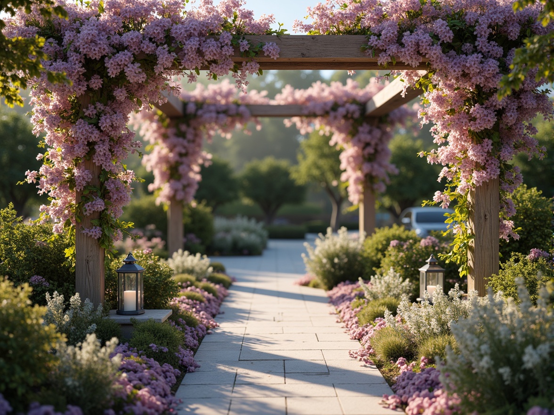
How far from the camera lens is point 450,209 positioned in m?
15.1

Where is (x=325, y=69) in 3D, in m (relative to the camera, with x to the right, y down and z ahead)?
(0.61, -1.73, 6.33)

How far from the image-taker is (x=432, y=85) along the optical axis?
5656mm

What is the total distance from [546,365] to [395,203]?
2132 centimetres

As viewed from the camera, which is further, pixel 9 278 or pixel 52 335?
pixel 9 278

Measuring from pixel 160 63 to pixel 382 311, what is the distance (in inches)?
148

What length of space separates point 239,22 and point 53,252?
326cm

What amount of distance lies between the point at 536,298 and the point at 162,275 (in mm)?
4022

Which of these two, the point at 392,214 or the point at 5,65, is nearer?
the point at 5,65

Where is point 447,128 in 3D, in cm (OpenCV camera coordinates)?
(187, -86, 550)

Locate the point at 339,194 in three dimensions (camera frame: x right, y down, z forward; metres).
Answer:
(3.26, -0.70, 26.08)

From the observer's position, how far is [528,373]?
3.07 meters

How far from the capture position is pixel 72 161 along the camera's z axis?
5359mm

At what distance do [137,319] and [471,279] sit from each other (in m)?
3.62

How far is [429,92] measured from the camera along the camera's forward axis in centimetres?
573

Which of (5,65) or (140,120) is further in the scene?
(140,120)

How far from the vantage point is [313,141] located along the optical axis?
24.0 metres

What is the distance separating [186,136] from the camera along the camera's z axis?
10.5 metres

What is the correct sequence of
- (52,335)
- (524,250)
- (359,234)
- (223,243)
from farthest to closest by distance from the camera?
(223,243)
(359,234)
(524,250)
(52,335)

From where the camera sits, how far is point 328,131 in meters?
10.8

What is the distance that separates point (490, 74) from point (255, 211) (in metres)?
29.5

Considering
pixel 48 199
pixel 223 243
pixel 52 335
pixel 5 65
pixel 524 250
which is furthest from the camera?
pixel 223 243

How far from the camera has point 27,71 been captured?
4805 millimetres
